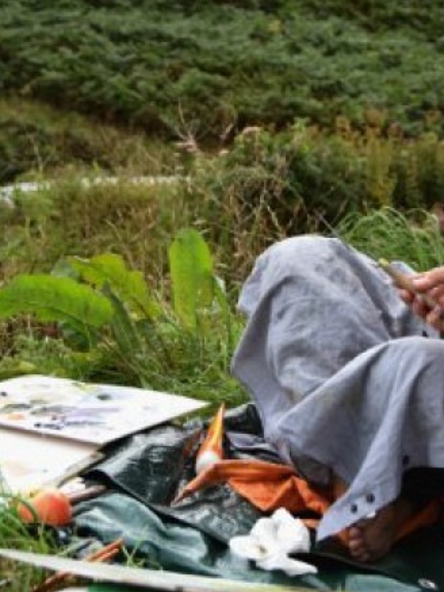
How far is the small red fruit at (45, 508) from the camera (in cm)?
281.1
